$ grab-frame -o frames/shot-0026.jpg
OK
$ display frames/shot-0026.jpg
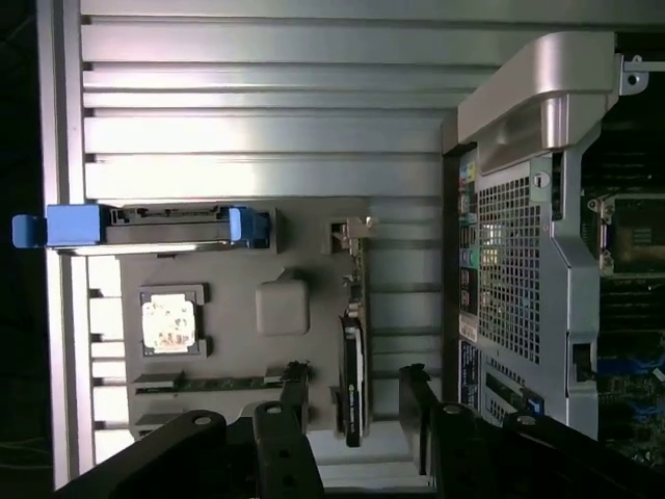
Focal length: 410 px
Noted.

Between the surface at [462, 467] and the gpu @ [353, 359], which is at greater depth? The gpu @ [353, 359].
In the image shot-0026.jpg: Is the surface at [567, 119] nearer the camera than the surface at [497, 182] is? Yes.
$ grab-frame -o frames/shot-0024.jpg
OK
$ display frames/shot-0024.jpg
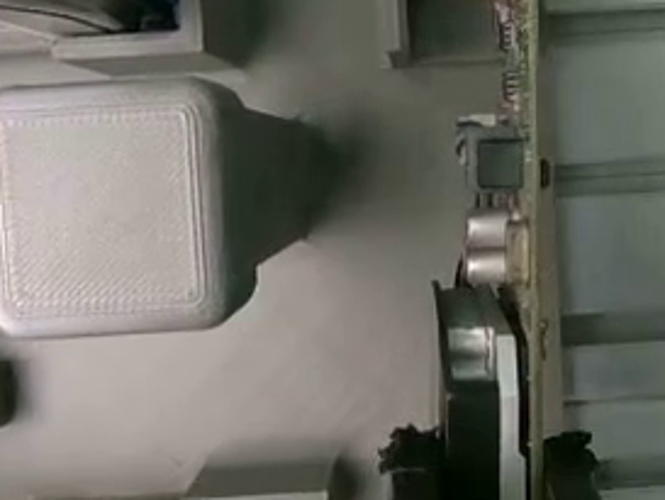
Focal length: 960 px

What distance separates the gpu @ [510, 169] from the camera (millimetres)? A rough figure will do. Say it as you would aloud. One hundred fifty-two millimetres.
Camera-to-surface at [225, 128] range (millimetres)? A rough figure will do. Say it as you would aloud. One hundred thirteen millimetres.
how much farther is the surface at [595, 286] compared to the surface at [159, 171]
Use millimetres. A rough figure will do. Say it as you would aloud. One hundred forty-one millimetres.
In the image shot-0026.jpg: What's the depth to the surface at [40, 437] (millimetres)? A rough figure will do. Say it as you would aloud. One thousand two hundred forty-four millimetres.
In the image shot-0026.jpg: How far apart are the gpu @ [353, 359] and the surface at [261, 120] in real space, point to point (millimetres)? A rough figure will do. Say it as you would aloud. Two hundred twenty millimetres.
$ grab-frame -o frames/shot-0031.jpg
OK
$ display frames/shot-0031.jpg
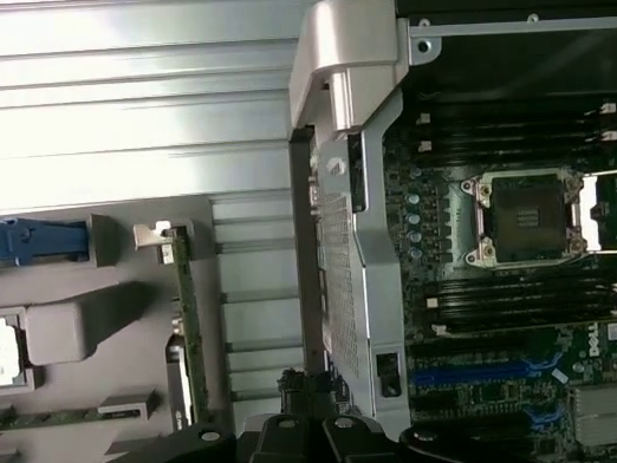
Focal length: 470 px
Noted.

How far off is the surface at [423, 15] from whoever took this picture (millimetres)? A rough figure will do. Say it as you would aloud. Two hundred eleven millimetres.
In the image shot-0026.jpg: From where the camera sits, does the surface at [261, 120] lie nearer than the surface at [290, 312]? No.
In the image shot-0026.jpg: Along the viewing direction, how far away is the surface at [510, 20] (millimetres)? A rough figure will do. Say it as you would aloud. Three hundred sixty-three millimetres.
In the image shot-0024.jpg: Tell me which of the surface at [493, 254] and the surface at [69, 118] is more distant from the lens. The surface at [493, 254].
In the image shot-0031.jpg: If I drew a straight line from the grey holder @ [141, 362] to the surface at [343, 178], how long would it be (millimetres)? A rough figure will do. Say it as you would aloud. Two hundred thirty-five millimetres.
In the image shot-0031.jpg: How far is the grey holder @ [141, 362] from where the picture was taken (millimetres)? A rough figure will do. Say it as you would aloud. Three hundred fifty-four millimetres.
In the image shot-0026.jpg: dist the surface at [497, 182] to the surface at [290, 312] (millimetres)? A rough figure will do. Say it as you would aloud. One hundred seventy-one millimetres.
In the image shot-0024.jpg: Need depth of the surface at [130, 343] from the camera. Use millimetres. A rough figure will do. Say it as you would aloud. Two hundred sixty millimetres.
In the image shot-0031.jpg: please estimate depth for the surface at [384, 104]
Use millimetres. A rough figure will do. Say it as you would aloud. Two hundred twenty-one millimetres.
